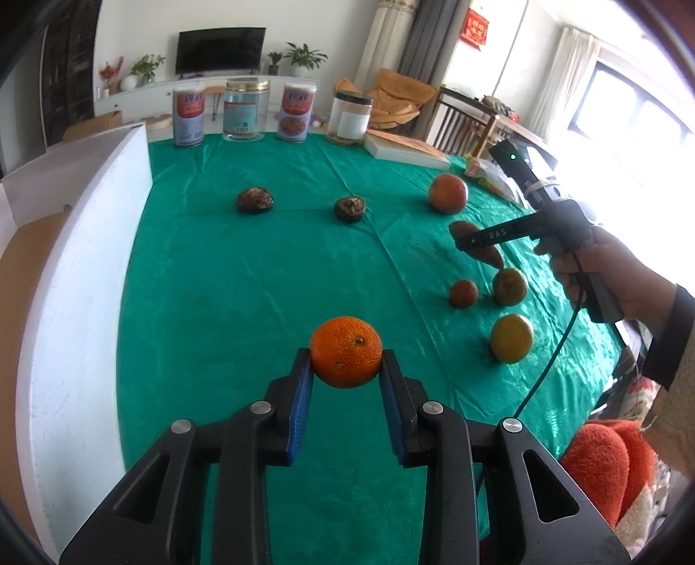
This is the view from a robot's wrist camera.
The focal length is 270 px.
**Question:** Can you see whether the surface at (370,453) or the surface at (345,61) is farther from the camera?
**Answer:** Depth comparison of the surface at (370,453) and the surface at (345,61): the farther is the surface at (345,61).

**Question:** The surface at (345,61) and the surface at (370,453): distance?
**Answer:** From the surface at (345,61) to the surface at (370,453) it is 314.9 cm.

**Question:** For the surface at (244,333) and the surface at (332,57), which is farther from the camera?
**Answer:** Ranking the surface at (244,333) and the surface at (332,57) by depth, the farther comes out as the surface at (332,57).

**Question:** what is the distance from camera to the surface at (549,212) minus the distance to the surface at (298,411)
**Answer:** The surface at (549,212) sits deeper in the scene than the surface at (298,411), by 10.2 cm.

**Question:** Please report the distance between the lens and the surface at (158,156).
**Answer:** The z-distance from the camera to the surface at (158,156) is 35.5 cm.

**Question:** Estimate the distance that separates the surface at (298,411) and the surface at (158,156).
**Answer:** The surface at (298,411) and the surface at (158,156) are 50.3 cm apart.

